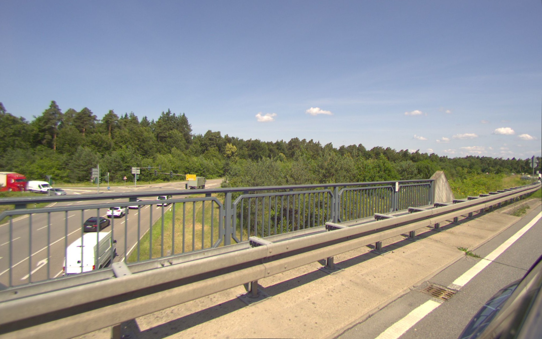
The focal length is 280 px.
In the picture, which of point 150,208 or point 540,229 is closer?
point 540,229

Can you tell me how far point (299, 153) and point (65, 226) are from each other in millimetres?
32256

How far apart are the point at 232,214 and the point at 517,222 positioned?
42450 mm

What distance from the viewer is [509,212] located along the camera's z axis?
915 cm

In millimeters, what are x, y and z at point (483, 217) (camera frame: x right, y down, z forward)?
(6277, 1420, 8147)

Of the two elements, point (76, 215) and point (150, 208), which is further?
point (150, 208)

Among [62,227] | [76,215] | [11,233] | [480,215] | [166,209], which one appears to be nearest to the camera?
[480,215]

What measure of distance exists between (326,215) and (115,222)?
114ft

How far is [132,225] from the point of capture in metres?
37.1

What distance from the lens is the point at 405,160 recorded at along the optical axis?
65992 millimetres

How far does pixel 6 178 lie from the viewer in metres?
61.7

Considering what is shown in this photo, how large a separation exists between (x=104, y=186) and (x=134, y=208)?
39568 millimetres

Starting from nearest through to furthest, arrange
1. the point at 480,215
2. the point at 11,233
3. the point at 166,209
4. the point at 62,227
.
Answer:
the point at 480,215
the point at 11,233
the point at 62,227
the point at 166,209

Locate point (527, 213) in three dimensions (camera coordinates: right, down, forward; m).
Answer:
(8.67, 1.51, 9.33)

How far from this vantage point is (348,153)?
45.3 metres

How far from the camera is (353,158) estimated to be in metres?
45.4

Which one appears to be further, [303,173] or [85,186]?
[85,186]

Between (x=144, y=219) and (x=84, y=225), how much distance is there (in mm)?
9244

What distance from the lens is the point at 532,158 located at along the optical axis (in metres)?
31.0

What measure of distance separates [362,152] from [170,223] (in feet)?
123

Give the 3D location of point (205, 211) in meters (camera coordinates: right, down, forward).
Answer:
(-11.33, 7.98, 51.29)

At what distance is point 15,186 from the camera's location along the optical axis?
202ft

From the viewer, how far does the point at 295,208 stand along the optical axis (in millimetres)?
13574
